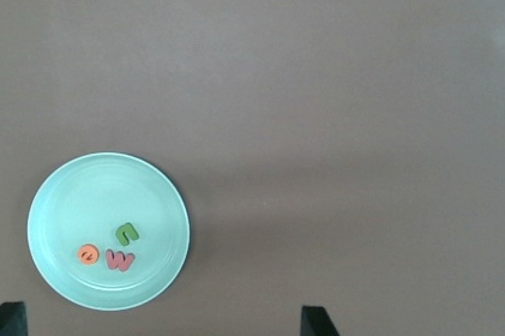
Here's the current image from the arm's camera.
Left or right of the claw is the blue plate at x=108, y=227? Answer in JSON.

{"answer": "left"}

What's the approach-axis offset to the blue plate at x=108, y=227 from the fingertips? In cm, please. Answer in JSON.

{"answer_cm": 41.6}

